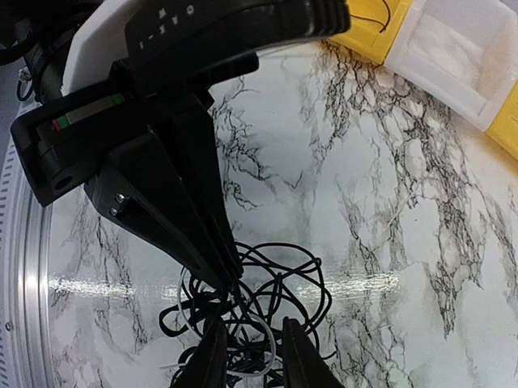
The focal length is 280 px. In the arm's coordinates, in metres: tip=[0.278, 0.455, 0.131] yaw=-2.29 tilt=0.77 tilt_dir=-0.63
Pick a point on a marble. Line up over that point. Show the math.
Marble: at (346, 165)
Going straight down, the gripper lands at: (268, 304)
Gap right in the image ≈ 0.070 m
Gap up in the image ≈ 0.112 m
Image right, in the arm's axes = (cos(yaw), sin(yaw)) = (cos(-2.29), sin(-2.29)) = (-0.659, -0.752)
Image up, in the arm's axes = (-sin(yaw), cos(yaw)) = (0.752, -0.659)
Move = gap right · image right + gap up · image up = 0.070 · (-0.659, -0.752) + 0.112 · (0.752, -0.659) = (0.038, -0.126) m
New position = tip + move = (0.278, 0.455) + (0.038, -0.126) = (0.316, 0.329) m
Length of the move = √(0.038² + (-0.126)²) = 0.132 m
Lined up already (within 0.02 m)? 0.132 ≥ 0.02, so no
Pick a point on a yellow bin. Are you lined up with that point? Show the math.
Yellow bin: at (366, 38)
Going straight down, the gripper lands at: (268, 304)
Gap right in the image ≈ 0.104 m
Gap up in the image ≈ 0.226 m
Image right, in the arm's axes = (cos(yaw), sin(yaw)) = (cos(-2.29), sin(-2.29)) = (-0.659, -0.752)
Image up, in the arm's axes = (-sin(yaw), cos(yaw)) = (0.752, -0.659)
Move = gap right · image right + gap up · image up = 0.104 · (-0.659, -0.752) + 0.226 · (0.752, -0.659) = (0.101, -0.227) m
New position = tip + move = (0.278, 0.455) + (0.101, -0.227) = (0.379, 0.228) m
Length of the move = √(0.101² + (-0.227)²) = 0.248 m
Lined up (within 0.02 m)? 0.248 ≥ 0.02, so no
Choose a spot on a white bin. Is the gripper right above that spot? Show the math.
White bin: at (456, 46)
Going straight down, the gripper lands at: (268, 304)
Gap right in the image ≈ 0.253 m
Gap up in the image ≈ 0.272 m
Image right, in the arm's axes = (cos(yaw), sin(yaw)) = (cos(-2.29), sin(-2.29)) = (-0.659, -0.752)
Image up, in the arm's axes = (-sin(yaw), cos(yaw)) = (0.752, -0.659)
Move = gap right · image right + gap up · image up = 0.253 · (-0.659, -0.752) + 0.272 · (0.752, -0.659) = (0.038, -0.370) m
New position = tip + move = (0.278, 0.455) + (0.038, -0.370) = (0.316, 0.085) m
Length of the move = √(0.038² + (-0.370)²) = 0.372 m
Lined up (within 0.02 m)? 0.372 ≥ 0.02, so no
